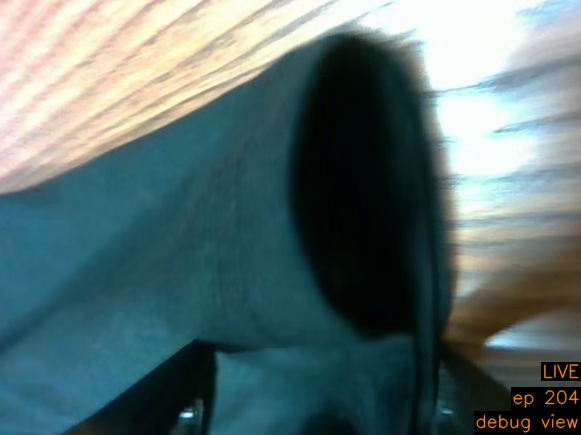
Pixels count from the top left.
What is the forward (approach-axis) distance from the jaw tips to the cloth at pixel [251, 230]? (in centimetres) 2.1 centimeters
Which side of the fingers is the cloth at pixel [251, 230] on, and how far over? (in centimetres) 1.8 centimeters left
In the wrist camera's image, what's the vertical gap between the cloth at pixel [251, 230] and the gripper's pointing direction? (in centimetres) 2.4 centimeters up
